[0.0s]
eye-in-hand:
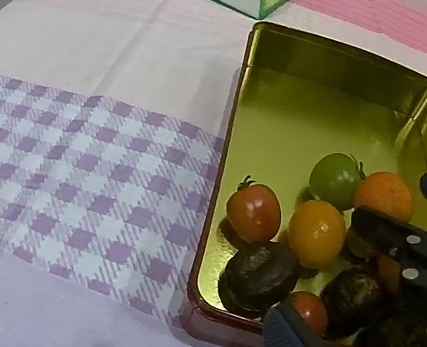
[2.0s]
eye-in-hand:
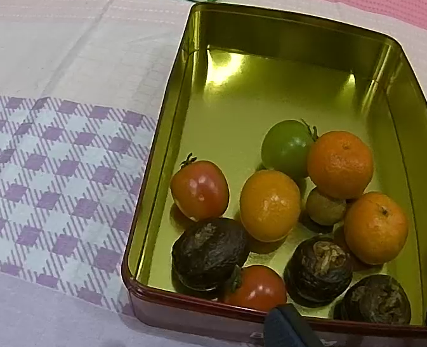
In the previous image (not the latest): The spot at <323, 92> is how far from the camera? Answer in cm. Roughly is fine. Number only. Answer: 33
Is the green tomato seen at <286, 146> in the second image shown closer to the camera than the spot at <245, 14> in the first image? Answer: Yes
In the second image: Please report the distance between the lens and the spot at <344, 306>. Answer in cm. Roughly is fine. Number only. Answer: 19
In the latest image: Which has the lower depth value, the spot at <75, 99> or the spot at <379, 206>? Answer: spot at <379, 206>
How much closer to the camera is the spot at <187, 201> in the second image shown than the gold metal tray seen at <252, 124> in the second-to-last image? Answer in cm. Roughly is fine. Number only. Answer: 8
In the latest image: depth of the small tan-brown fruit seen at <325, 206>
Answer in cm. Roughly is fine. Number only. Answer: 22
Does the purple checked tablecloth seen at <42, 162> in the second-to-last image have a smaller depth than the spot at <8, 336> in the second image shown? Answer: No
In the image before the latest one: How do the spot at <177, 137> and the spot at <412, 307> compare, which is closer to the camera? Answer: spot at <412, 307>
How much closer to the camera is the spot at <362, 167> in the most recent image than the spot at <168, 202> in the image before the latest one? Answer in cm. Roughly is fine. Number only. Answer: 4
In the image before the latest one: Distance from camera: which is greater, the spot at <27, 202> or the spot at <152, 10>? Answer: spot at <152, 10>
